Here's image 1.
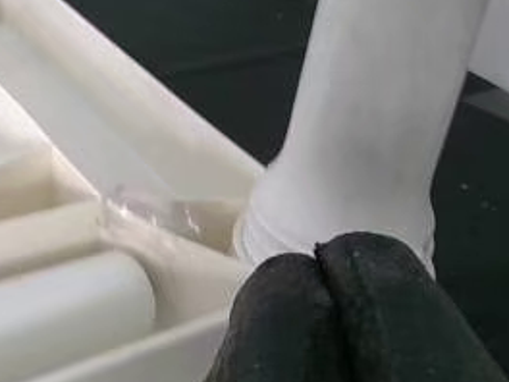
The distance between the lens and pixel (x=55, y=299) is 8 in.
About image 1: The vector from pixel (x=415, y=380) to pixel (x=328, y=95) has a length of 5 in.
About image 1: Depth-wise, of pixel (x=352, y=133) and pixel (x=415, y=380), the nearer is pixel (x=415, y=380).
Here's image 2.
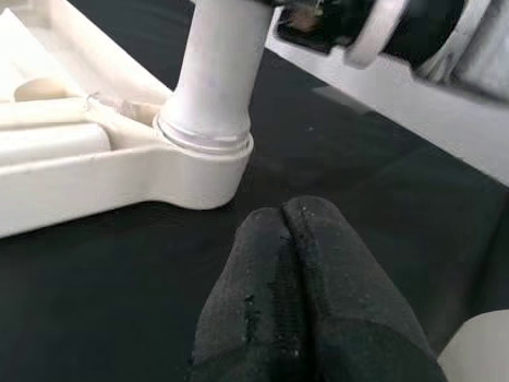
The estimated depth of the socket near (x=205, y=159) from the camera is 9 in.
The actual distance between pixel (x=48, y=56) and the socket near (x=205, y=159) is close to 6 in.
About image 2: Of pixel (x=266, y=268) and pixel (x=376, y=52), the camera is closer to pixel (x=266, y=268).
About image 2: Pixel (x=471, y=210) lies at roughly 13 in from the camera.
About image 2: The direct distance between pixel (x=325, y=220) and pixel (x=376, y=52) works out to 5 in.
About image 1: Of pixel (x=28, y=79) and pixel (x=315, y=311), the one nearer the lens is pixel (x=315, y=311).
